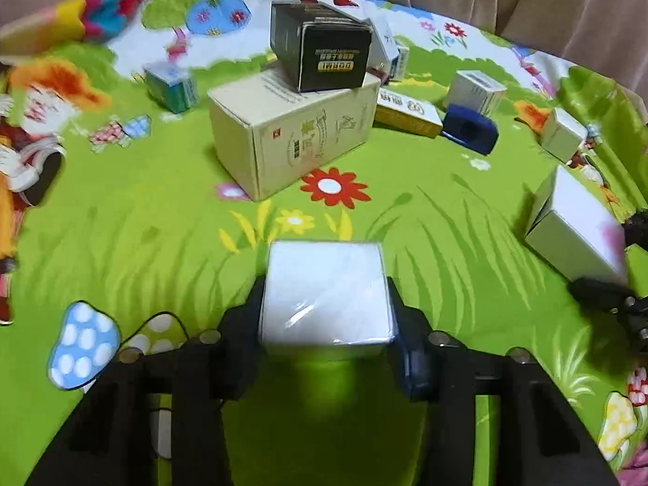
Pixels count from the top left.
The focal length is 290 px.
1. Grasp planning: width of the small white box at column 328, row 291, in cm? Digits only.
4.4
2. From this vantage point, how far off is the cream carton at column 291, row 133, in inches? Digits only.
5.6
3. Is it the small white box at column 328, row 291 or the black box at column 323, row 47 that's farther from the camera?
black box
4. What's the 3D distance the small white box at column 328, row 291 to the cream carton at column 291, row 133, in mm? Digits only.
83
